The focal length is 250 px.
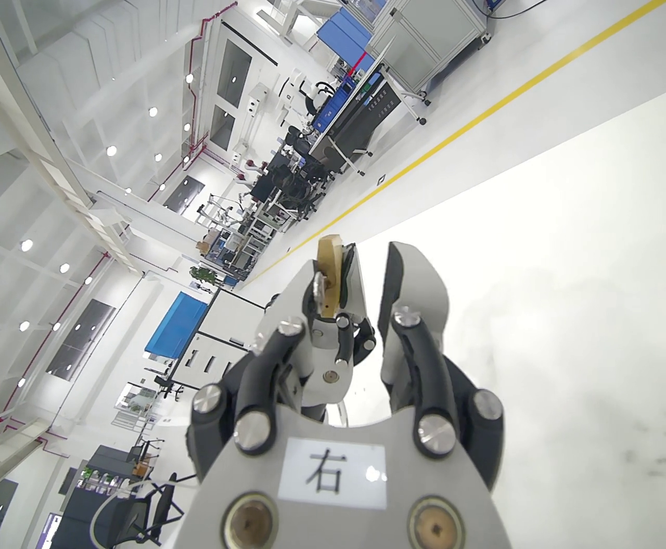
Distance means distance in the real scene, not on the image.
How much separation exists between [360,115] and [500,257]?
2.728 m

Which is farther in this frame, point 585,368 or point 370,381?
point 370,381

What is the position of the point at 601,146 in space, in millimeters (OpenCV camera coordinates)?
(296, -123, 261)

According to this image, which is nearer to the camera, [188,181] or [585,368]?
[585,368]

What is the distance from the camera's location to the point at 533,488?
0.182 m

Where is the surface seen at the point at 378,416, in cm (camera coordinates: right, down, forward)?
(6.0, 23.0, 35.3)

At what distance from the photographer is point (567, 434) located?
7.19 inches

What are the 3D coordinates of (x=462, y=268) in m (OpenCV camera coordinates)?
(0.177, 0.015, 0.350)

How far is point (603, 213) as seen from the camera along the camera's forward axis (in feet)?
0.765

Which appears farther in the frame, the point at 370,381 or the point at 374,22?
the point at 374,22

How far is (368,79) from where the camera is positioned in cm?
228.5

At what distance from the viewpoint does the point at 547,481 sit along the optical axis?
0.582 feet

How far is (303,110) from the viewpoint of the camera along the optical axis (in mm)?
3632

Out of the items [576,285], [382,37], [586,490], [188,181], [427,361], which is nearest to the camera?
[427,361]

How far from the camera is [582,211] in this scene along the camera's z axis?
25.1 cm

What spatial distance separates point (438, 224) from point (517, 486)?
0.351 meters

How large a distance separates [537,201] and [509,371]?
204 mm

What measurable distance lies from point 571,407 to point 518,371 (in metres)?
0.050

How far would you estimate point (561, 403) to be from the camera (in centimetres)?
19.6

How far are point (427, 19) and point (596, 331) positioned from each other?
2871mm

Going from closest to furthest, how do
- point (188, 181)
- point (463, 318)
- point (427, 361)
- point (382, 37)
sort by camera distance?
point (427, 361)
point (463, 318)
point (382, 37)
point (188, 181)

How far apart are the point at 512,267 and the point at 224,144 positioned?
6.859 meters

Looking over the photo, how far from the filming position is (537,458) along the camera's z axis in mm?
191
